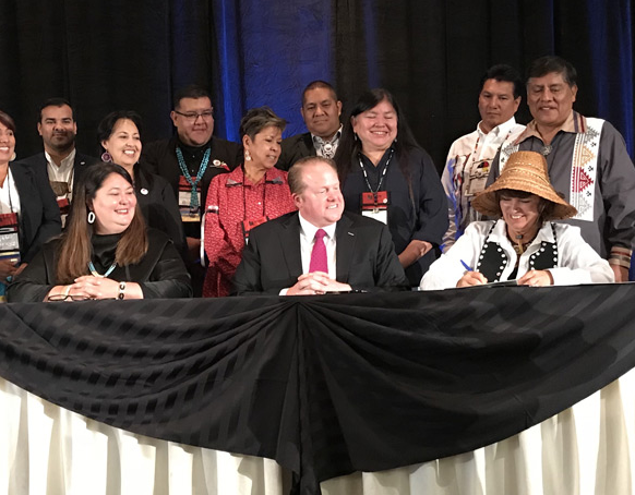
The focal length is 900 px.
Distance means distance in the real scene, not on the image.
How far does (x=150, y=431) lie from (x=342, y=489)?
0.57 m

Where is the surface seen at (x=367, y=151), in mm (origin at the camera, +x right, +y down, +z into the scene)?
(216, -421, 3917)

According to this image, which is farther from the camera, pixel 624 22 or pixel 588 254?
pixel 624 22

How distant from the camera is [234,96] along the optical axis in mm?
5448

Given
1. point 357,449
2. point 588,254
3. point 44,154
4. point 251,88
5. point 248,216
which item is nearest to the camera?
point 357,449

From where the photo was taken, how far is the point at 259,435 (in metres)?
2.52

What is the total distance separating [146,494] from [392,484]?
71cm

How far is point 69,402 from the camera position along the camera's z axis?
260cm

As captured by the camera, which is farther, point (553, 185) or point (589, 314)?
point (553, 185)

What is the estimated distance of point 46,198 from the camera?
14.1 feet

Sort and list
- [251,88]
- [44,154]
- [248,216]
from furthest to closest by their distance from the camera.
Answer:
[251,88]
[44,154]
[248,216]

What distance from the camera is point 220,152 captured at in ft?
14.4

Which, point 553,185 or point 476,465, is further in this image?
point 553,185

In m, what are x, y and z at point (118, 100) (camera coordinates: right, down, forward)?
(-1.19, -0.87, 5.33)

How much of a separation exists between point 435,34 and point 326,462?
3193mm

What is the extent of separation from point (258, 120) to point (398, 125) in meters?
0.63

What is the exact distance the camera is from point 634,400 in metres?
2.49

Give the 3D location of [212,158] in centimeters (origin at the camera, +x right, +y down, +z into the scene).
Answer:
(-51, -43, 436)

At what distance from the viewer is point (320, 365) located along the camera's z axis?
8.33 feet

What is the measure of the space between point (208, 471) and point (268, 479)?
0.60ft

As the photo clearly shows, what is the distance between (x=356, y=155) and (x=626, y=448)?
1.88 metres

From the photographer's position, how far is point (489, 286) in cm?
260

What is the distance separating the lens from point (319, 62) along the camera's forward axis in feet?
17.7
